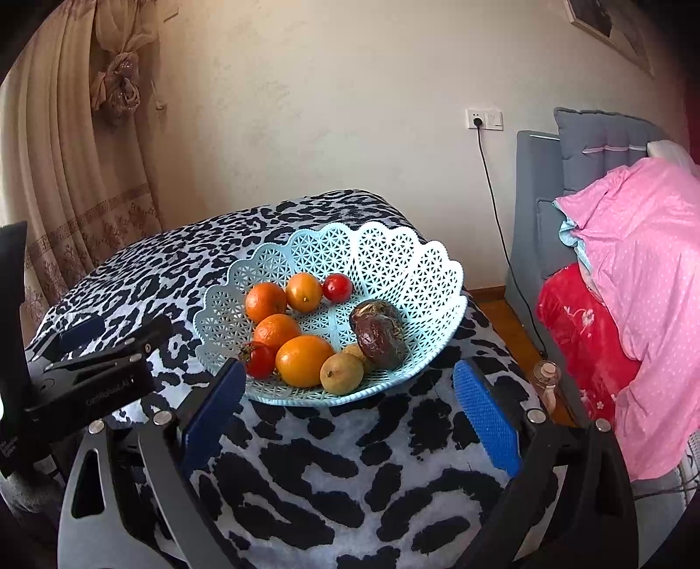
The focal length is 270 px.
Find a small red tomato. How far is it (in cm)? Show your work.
Position in the image: (336, 285)
Edges: (322, 288), (352, 288)
Size in the image = 352 - 322 = 30 px
Real size: about 2.9 cm
Depth = focal length * real size / size in the image = 270 * 2.9 / 30 = 26.1 cm
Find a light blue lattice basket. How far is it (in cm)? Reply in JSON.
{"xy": [387, 263], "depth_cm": 27.2}
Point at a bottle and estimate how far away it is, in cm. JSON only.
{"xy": [545, 372], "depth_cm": 65.9}
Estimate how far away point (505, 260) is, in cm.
118.6
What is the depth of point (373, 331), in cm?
17.1
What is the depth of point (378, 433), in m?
0.15
